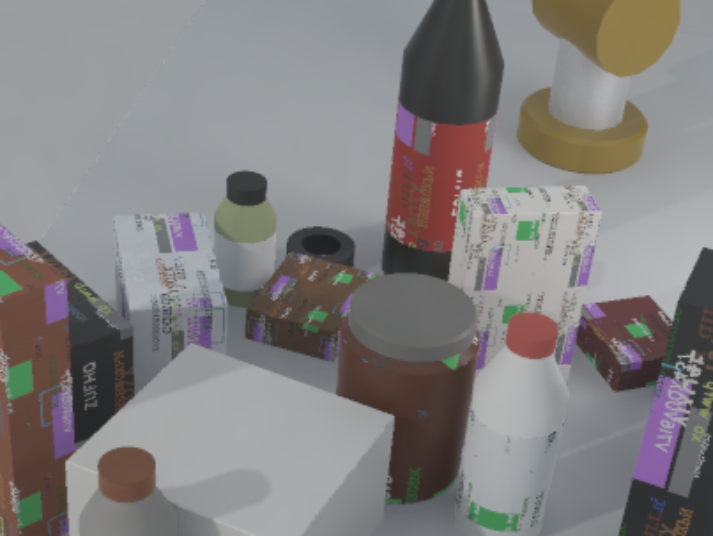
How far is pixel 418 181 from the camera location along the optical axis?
1092 mm

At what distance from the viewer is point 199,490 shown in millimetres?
800

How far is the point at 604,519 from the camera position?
93.1 centimetres

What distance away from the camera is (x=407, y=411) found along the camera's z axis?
880mm

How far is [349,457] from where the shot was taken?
834 mm

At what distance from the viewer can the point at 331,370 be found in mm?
1046

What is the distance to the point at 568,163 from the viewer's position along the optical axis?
52.25 inches

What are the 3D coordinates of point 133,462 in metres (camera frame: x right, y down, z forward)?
(-0.117, 0.102, 0.750)

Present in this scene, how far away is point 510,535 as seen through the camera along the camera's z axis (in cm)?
89.4

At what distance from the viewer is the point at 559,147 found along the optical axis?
132.3 centimetres

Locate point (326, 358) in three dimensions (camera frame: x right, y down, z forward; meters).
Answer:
(-0.022, 0.066, 1.054)

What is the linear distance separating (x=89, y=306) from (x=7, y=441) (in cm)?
15.3

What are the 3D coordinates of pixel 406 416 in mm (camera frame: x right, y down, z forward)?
(31, 92, 882)
